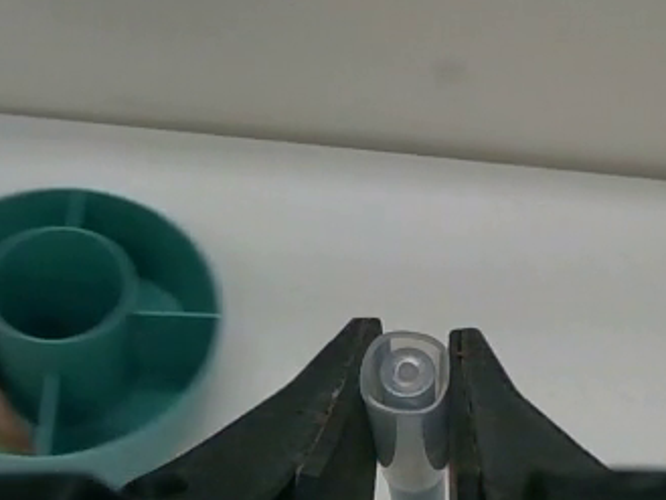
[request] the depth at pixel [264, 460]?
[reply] 3.3 inches
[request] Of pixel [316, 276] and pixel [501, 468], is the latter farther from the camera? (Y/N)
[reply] N
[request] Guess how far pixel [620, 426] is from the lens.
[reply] 20.8 inches
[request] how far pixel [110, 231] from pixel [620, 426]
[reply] 13.9 inches
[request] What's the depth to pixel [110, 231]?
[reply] 17.6 inches
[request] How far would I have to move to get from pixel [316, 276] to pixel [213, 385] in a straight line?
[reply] 4.2 inches
